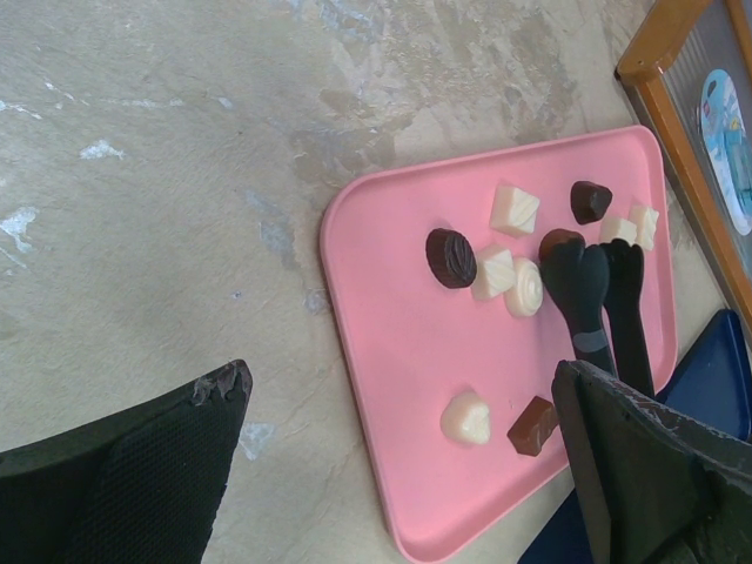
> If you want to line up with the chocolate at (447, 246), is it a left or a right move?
right
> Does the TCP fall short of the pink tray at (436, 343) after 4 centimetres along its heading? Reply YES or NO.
YES.
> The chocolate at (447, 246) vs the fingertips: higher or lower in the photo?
Higher.
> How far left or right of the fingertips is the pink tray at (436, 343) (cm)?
right by 0.6
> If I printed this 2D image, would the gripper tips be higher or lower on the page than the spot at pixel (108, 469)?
Higher.
